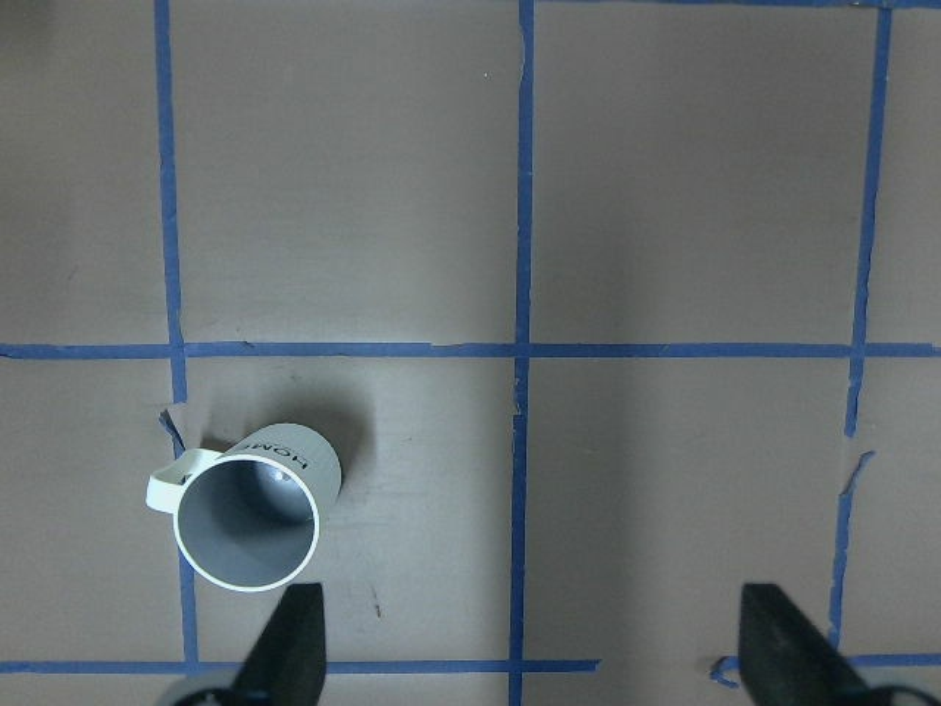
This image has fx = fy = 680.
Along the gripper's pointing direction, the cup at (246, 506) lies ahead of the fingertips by 31.2 cm.
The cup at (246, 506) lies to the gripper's left.
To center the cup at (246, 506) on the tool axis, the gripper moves 17.6 cm left and 8.5 cm down.
